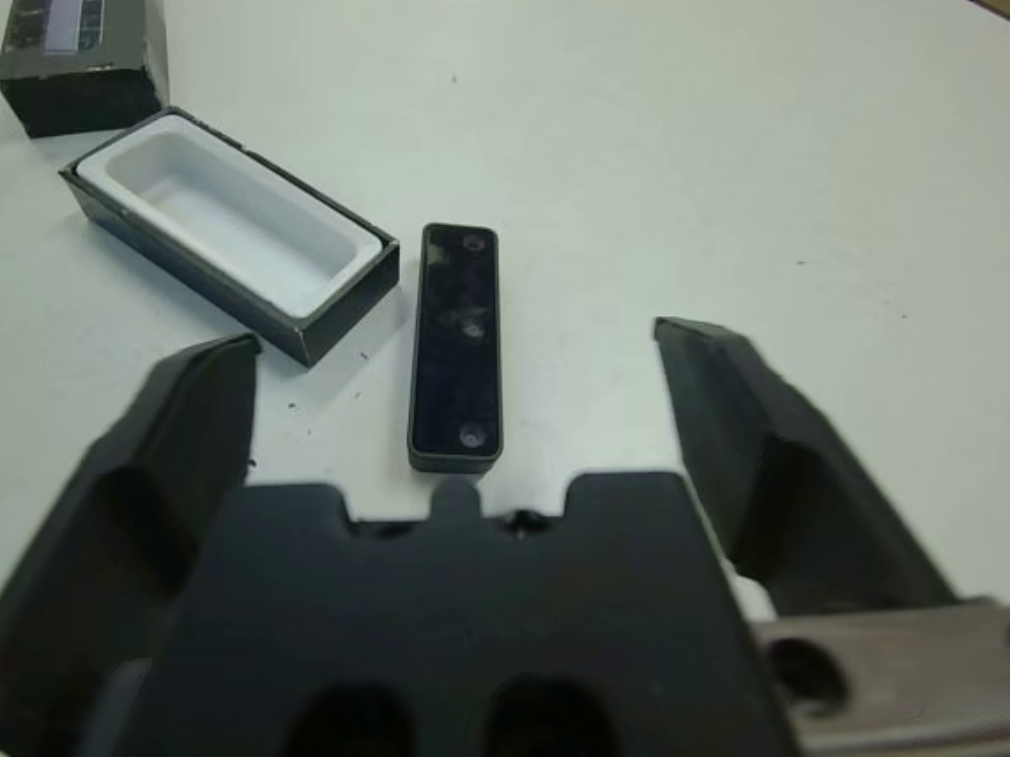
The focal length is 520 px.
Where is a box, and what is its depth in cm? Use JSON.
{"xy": [246, 234], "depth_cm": 19.3}
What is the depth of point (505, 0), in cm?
31.7
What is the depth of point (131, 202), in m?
0.17
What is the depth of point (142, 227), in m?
0.17
